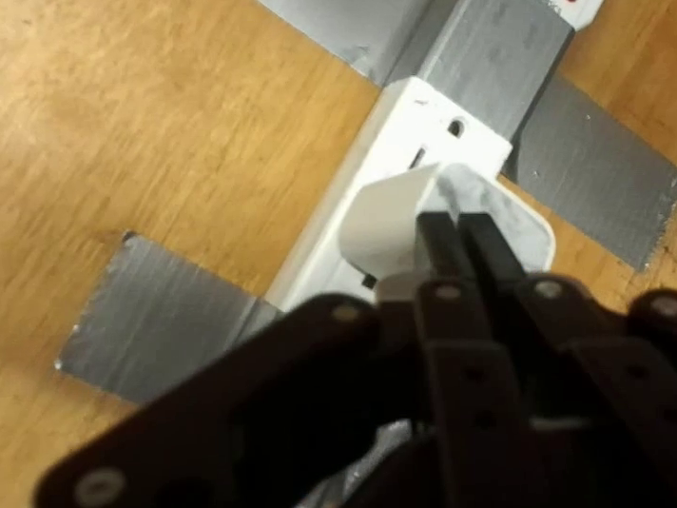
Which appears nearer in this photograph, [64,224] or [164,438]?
[164,438]

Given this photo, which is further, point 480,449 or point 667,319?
point 667,319

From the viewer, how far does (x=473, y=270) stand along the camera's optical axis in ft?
0.498

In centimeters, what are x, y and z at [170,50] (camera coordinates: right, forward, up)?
(-5.3, 21.9, 6.4)

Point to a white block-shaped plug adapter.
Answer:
(510, 223)

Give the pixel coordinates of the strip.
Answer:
(411, 110)

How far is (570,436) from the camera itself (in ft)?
0.309

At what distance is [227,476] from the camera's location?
0.285 ft

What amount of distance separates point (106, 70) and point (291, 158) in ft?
0.208

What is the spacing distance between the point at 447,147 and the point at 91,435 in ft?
0.468

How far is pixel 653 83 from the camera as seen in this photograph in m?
0.281

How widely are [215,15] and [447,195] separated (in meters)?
0.105

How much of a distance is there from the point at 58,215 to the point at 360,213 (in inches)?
3.59

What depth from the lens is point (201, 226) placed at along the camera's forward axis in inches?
8.87

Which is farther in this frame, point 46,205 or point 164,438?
point 46,205

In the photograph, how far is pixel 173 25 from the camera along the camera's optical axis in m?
0.219

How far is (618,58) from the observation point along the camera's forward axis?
27.5 centimetres

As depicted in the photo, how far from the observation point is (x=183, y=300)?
0.224 m

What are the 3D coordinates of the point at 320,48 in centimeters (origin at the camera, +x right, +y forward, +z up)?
(-0.6, 23.5, 7.0)
